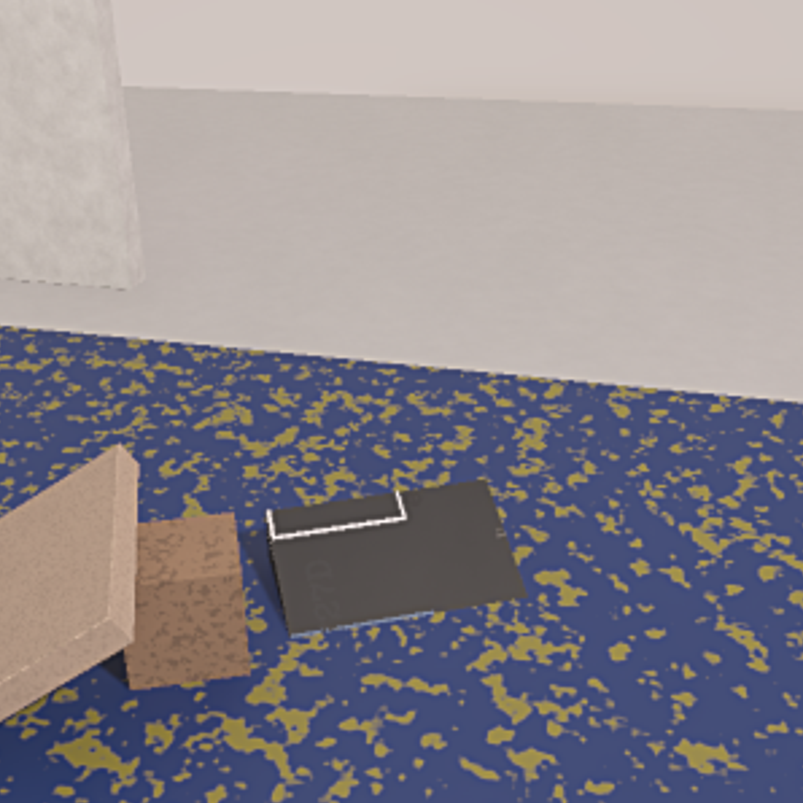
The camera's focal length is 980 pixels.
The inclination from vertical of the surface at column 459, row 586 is 66 degrees.
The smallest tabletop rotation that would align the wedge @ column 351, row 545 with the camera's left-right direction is 16 degrees.
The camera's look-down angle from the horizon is 29 degrees.
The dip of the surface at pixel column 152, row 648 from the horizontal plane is 90 degrees.
